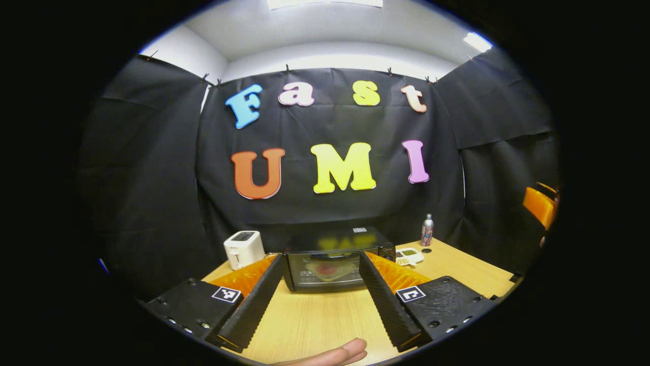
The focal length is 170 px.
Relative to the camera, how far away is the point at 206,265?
2.077ft

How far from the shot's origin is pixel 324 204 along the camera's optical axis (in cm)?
81.8

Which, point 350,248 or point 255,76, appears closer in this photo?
point 350,248

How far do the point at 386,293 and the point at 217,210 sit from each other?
92.6 centimetres

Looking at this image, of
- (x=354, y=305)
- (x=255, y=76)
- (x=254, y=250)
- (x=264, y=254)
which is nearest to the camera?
(x=354, y=305)

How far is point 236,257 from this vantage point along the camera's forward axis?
493mm

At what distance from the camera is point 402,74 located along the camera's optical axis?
2.828ft

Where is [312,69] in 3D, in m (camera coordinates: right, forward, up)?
(-0.075, 0.835, 0.900)

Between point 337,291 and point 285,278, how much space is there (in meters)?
0.18

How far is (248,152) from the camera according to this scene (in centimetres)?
79.1

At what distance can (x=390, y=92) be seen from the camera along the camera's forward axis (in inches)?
33.88

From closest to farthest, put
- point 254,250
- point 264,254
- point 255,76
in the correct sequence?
point 254,250, point 264,254, point 255,76

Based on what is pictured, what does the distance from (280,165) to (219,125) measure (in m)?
0.49

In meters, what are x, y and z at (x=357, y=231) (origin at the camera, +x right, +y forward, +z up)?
(0.123, 0.554, -0.185)

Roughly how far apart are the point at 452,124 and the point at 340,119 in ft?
2.65

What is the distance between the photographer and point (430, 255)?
1.766ft

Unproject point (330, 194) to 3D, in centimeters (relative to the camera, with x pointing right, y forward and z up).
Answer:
(3.5, 82.8, -4.8)

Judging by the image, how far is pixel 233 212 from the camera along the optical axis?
2.494 ft

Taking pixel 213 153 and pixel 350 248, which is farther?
pixel 213 153

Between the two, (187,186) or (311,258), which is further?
(187,186)

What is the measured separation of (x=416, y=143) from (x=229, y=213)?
3.773ft

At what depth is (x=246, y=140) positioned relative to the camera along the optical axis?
31.31 inches

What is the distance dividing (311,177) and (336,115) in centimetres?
43.5
